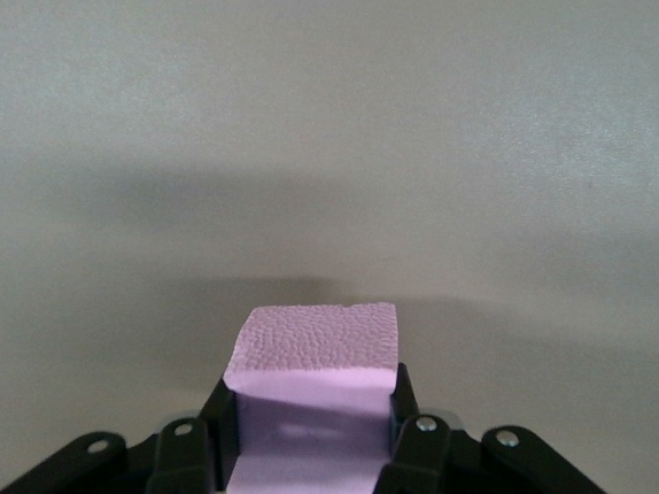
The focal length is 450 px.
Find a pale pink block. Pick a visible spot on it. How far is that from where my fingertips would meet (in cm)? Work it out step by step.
Where the fingertips would meet: at (316, 382), depth ≈ 16.4 cm
Pale pink block: at (311, 370), depth ≈ 13.6 cm
Ahead = object depth - fingertip depth = 13.6 - 16.4 = -2.8 cm
Right of the fingertips ≈ 0.0 cm
Down from the fingertips ≈ -1.4 cm
Straight-line distance = √(ahead² + right² + down²) = √((-2.8)² + 0.0² + (-1.4)²) = 3.1 cm
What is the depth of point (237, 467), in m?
0.139
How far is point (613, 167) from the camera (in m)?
0.229
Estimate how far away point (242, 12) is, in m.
0.234
